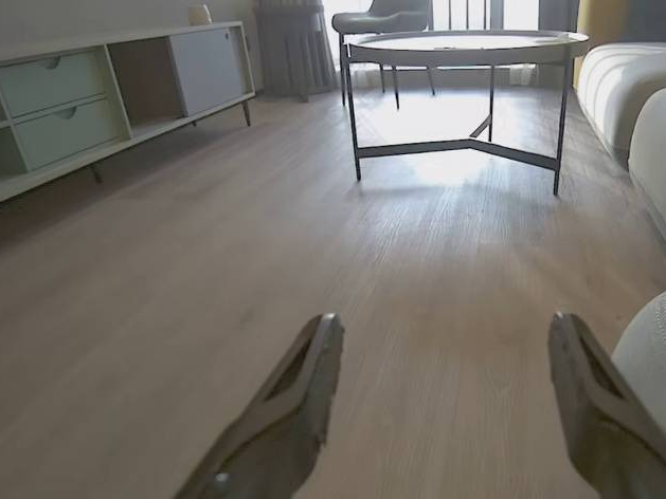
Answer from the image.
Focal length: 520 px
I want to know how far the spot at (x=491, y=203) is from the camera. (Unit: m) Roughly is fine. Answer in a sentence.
The distance between the lens and the spot at (x=491, y=203) is 1.56 m.

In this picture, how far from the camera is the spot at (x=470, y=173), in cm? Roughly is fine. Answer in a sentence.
The z-distance from the camera to the spot at (x=470, y=173) is 184 cm.

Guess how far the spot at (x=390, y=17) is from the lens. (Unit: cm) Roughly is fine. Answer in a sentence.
Relative to the camera, the spot at (x=390, y=17) sits at a depth of 314 cm.

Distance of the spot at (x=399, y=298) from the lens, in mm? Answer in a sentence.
The spot at (x=399, y=298) has a depth from the camera of 1153 mm.

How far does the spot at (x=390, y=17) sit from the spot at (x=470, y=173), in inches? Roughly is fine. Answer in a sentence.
Between the spot at (x=470, y=173) and the spot at (x=390, y=17), the distance is 68 in.

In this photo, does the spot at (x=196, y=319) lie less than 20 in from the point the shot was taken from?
no

